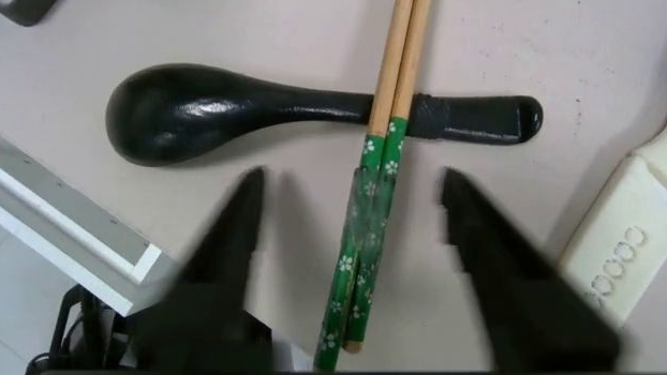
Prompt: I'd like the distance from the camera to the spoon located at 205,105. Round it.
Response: 12 cm

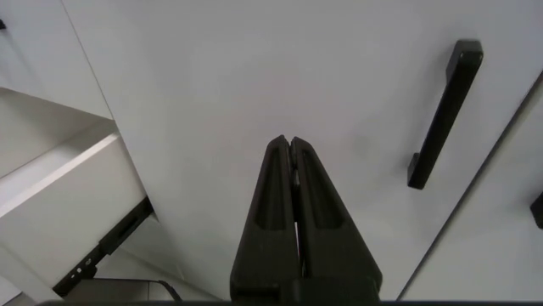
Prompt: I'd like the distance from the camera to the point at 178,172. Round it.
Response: 37 cm

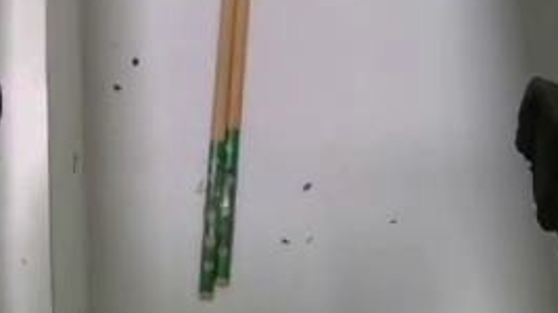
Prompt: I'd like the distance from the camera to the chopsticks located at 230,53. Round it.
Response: 34 cm

